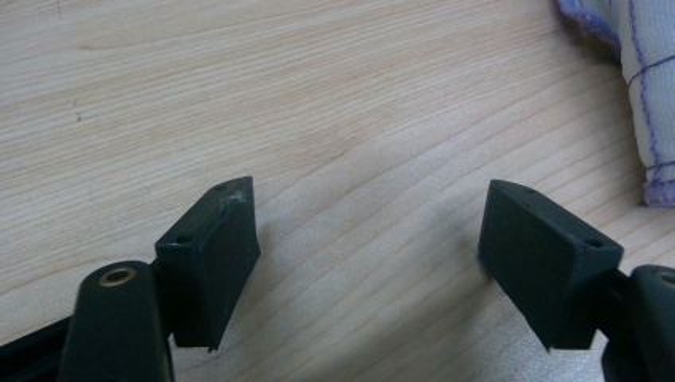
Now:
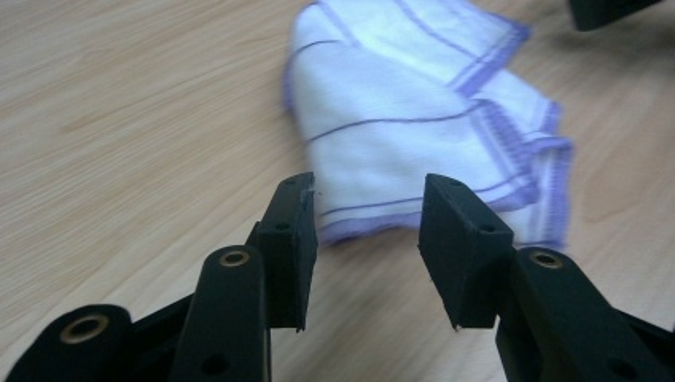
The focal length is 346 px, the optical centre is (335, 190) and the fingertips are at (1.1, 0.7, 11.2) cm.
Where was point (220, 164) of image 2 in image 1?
[478, 73]
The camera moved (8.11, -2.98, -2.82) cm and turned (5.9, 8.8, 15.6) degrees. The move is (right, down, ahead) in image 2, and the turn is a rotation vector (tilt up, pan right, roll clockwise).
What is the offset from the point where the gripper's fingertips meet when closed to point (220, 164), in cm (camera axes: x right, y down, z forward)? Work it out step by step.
Same point in image 1: (478, 73)
Lens distortion: small
With the camera's turn undone = (478, 73) rotated by (-5.9, -8.8, -15.6) degrees = (387, 91)
Shift in x = 387 - 220 = 167 px
Pixels from centre = 387 - 335 = 52 px
Depth = (focal length * move right - pixels from centre * move ahead) / shift = (346 * 8.11 - 52 * (-2.82)) / 167 = (2806.06 - (-146.64)) / 167 = 2952.7 / 167 = 17.7 cm
Right of the camera = (x - centre x) * depth / focal length = (220 - 335) * 17.7 / 346 = -5.9 cm
Down from the camera = (y - centre y) * depth / focal length = (164 - 190) * 17.7 / 346 = -1.3 cm
Offset = (right, down, depth) - fingertips = (-5.9, -1.3, 17.7) - (1.1, 0.7, 11.2) = (-7.0, -2.0, 6.5) cm
Between the fingers? no
